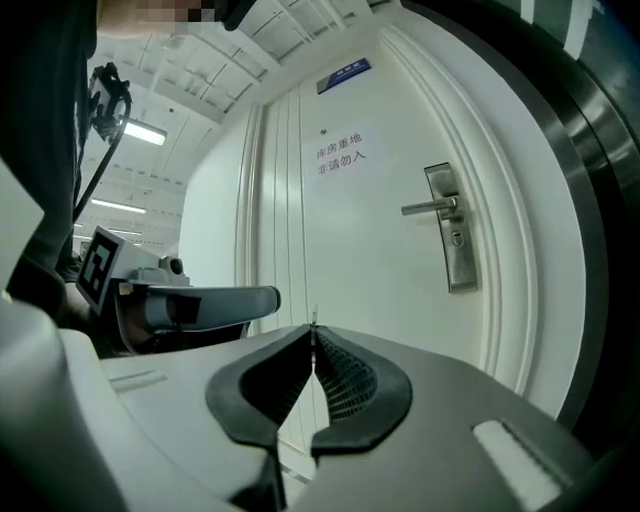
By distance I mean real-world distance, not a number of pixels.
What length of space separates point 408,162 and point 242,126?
1230 millimetres

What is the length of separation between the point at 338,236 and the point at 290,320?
1.200 feet

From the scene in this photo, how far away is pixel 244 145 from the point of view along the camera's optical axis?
0.857 m

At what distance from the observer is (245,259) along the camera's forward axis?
75.0 centimetres

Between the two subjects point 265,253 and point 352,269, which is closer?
point 352,269

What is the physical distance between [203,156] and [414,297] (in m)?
2.224

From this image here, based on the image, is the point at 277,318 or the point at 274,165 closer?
the point at 277,318

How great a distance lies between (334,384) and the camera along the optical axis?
8.7 centimetres

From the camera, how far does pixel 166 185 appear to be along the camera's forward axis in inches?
84.19

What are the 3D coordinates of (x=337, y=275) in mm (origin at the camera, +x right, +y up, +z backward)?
(54, -61, -527)

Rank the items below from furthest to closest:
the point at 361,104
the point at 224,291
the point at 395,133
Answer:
the point at 361,104 > the point at 395,133 > the point at 224,291

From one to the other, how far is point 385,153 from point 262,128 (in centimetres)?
84.6

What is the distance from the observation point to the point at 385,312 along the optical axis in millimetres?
435

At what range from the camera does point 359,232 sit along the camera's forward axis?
49.6 centimetres

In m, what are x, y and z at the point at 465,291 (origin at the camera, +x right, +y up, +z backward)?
(0.346, -0.090, -0.324)

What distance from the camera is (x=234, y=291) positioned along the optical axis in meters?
0.114

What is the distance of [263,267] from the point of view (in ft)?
2.408
